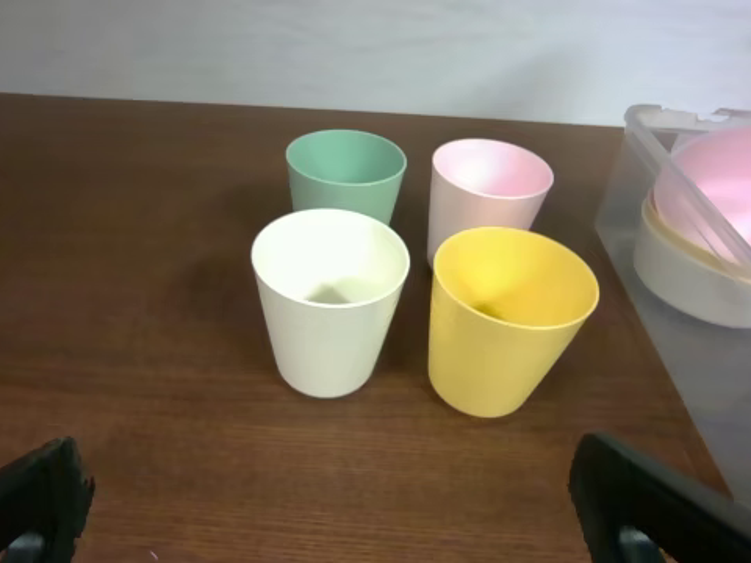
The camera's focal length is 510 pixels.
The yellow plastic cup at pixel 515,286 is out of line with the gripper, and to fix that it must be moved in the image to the left.
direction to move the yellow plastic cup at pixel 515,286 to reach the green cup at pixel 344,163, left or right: left
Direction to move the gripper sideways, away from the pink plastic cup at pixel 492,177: left.
